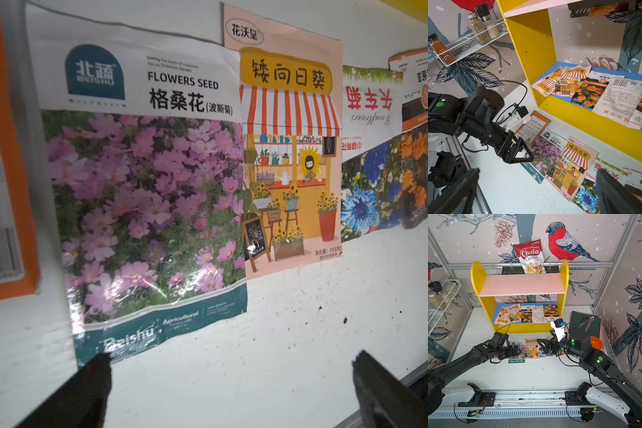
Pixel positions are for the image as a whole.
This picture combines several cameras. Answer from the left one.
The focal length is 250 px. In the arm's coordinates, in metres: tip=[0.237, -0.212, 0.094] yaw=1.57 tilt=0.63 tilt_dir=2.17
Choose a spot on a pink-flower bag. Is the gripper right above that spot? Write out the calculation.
Pink-flower bag: at (145, 202)
Where the gripper would land: (170, 290)
Gap right in the picture ≈ -0.012 m
Gap up in the picture ≈ 0.052 m
Picture right, in the arm's axes = (cos(yaw), sin(yaw)) = (cos(1.57), sin(1.57)) = (0.001, 1.000)
Picture up, in the arm's axes = (-sin(yaw), cos(yaw)) = (-1.000, 0.001)
Move = gap right * picture right + gap up * picture up = -0.012 * (0.001, 1.000) + 0.052 * (-1.000, 0.001) = (-0.052, -0.012) m
Target = tip + move = (0.237, -0.212) + (-0.052, -0.012) = (0.185, -0.224) m
Length of the move = sqrt((-0.052)^2 + (-0.012)^2) = 0.053 m
Lined up (within 0.02 m)? 0.053 >= 0.02, so no
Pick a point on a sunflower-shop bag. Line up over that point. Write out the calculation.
Sunflower-shop bag: at (290, 155)
Where the gripper would land: (170, 290)
Gap right in the picture ≈ 0.098 m
Gap up in the picture ≈ 0.082 m
Picture right, in the arm's axes = (cos(yaw), sin(yaw)) = (cos(1.57), sin(1.57)) = (0.001, 1.000)
Picture up, in the arm's axes = (-sin(yaw), cos(yaw)) = (-1.000, 0.001)
Move = gap right * picture right + gap up * picture up = 0.098 * (0.001, 1.000) + 0.082 * (-1.000, 0.001) = (-0.082, 0.098) m
Target = tip + move = (0.237, -0.212) + (-0.082, 0.098) = (0.155, -0.114) m
Length of the move = sqrt((-0.082)^2 + 0.098^2) = 0.128 m
Lined up before moving (within 0.02 m)? 0.128 >= 0.02, so no
